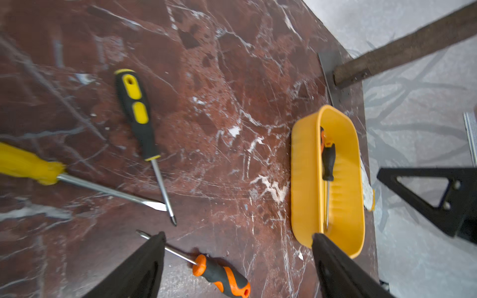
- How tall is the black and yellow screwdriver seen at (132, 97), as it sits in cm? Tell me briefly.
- The black and yellow screwdriver seen at (132, 97) stands 2.5cm high.
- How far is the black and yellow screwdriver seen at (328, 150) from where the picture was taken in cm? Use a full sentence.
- The black and yellow screwdriver seen at (328, 150) sits 37.5cm from the camera.
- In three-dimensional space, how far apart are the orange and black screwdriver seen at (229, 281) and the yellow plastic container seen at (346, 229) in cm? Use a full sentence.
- Between the orange and black screwdriver seen at (229, 281) and the yellow plastic container seen at (346, 229), the distance is 27.8cm.
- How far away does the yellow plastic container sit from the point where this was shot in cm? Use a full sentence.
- The estimated depth of the yellow plastic container from the camera is 34.3cm.
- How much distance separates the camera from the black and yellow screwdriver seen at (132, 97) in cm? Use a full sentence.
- The black and yellow screwdriver seen at (132, 97) lies at roughly 15.6cm from the camera.
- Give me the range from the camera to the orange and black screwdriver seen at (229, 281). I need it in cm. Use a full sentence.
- The z-distance from the camera to the orange and black screwdriver seen at (229, 281) is 19.3cm.
